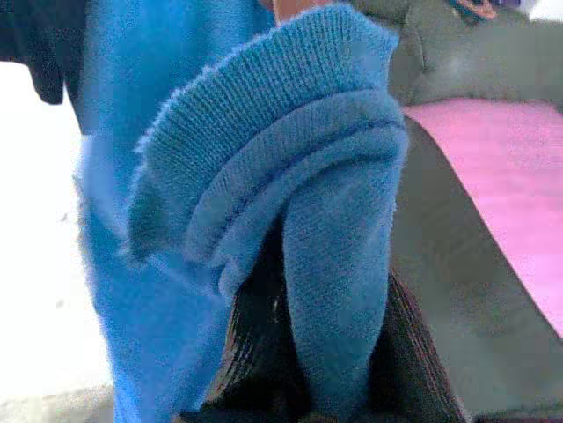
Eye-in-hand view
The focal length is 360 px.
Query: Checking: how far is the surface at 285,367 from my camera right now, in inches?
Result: The camera is 2.1 in from the surface at 285,367.
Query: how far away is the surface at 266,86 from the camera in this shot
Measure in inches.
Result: Its depth is about 2.4 in.
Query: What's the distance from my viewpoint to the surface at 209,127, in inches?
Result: Looks like 2.5 in.
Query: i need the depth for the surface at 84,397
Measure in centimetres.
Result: That's 68.5 cm.
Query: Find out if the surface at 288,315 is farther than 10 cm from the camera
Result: No
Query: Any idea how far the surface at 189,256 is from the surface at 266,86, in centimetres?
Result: Around 3.6 cm, point to point.
